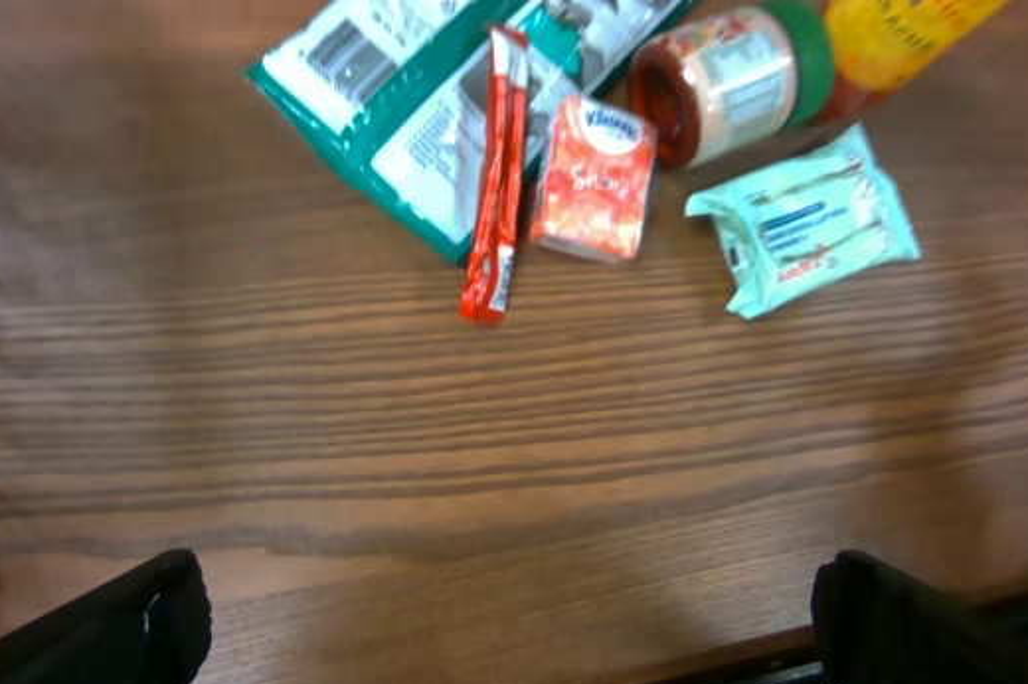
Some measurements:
If I flick the barcode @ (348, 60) sideways toward whichever left-or-right border of the image is closest, does it go left or right?
left
Swinging the camera left or right would put the green packet @ (809, 218) closer to the centre of view. Which is it?
right
If the image were displayed upside down on a monitor, which of the barcode or the green packet @ (809, 218) would a viewer see further down the screen?
the barcode
To avoid crossing, the arm entering from the image's right edge should take which object, the green lid or the barcode?
the green lid
If this image were displayed normally, would the green lid show up on the left or right half?
right
